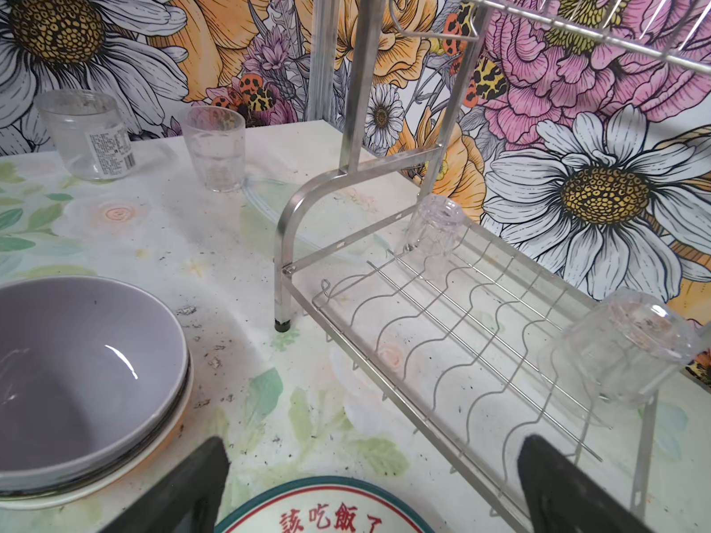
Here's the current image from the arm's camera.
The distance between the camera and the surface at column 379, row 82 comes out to 25.9 in.
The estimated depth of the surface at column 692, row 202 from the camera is 13.8 in.
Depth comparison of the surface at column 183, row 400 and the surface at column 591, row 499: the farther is the surface at column 183, row 400.
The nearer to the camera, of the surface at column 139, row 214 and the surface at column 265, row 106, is the surface at column 139, row 214.
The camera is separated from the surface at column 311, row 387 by 11.3 in.
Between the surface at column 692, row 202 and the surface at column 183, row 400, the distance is 22.8 in.
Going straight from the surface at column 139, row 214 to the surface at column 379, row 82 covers 20.2 in.
